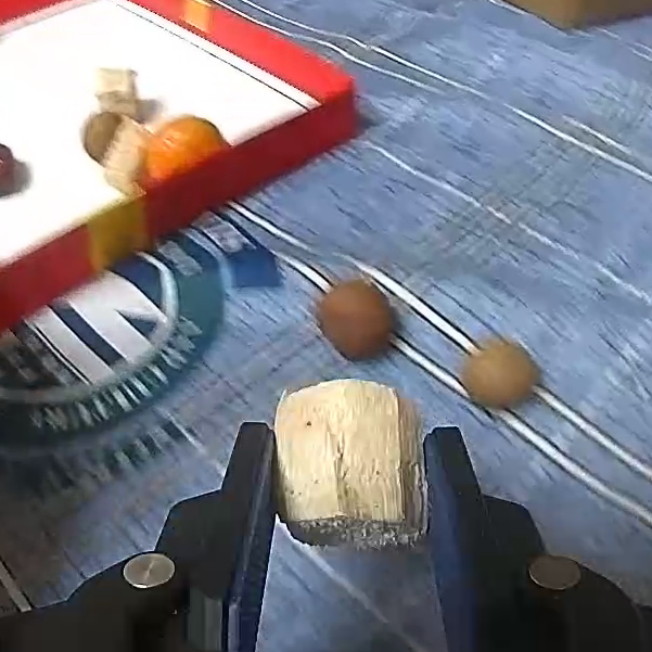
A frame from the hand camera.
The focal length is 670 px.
Operator: The arm sets a ruler down so it separates the orange fruit at (182, 141) from the round brown fruit at (357, 322). Which side of the ruler is the round brown fruit at (357, 322) on in the image, left or right?
(A) left
(B) right
Robot: B
Operator: To slide the round brown fruit at (357, 322) away from the orange fruit at (182, 141), which way do I push it, left or right, from the camera's view?
(A) right
(B) left
Robot: A
Operator: If you read the image row by row starting at the bottom edge, which of the round brown fruit at (357, 322) or the orange fruit at (182, 141) comes up first?
(A) the orange fruit
(B) the round brown fruit
Robot: B
